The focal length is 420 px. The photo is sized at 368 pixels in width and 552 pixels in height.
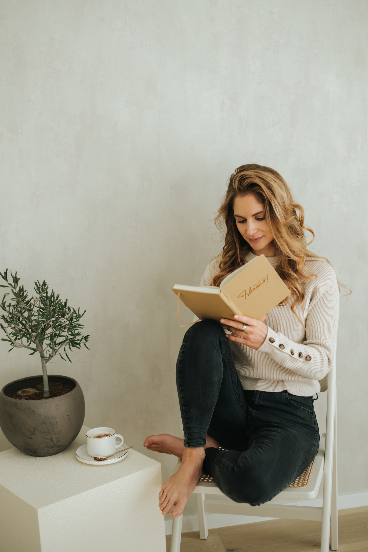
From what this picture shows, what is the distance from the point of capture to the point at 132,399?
60.4 inches

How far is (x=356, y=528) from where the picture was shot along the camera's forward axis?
1.55 m

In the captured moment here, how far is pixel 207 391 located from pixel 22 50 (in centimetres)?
124

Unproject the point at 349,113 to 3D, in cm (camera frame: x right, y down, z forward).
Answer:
(63, -62, 159)

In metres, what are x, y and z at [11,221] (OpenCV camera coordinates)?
(-0.58, -0.19, 1.41)

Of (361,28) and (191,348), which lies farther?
(361,28)

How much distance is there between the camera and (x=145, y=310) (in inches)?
60.0

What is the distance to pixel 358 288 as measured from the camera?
5.36ft

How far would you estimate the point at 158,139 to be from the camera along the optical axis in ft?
4.90

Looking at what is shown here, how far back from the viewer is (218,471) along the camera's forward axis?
1.03 meters

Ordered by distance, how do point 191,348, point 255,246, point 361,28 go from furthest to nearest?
1. point 361,28
2. point 255,246
3. point 191,348

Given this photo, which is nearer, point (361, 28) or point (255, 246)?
point (255, 246)

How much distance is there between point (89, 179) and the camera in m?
1.45

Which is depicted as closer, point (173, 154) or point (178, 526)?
point (178, 526)

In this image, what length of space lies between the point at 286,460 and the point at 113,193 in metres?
1.00

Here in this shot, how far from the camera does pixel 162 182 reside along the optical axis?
151 centimetres

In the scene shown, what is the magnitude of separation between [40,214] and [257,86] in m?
0.91

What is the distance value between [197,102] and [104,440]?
1.16 meters

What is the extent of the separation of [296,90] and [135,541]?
5.09ft

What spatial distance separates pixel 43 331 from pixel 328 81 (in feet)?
4.45

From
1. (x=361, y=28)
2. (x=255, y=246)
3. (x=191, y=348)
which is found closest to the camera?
(x=191, y=348)

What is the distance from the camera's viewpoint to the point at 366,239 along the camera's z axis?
1.63m

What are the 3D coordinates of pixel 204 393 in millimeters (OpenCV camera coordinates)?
(54, 304, 1082)
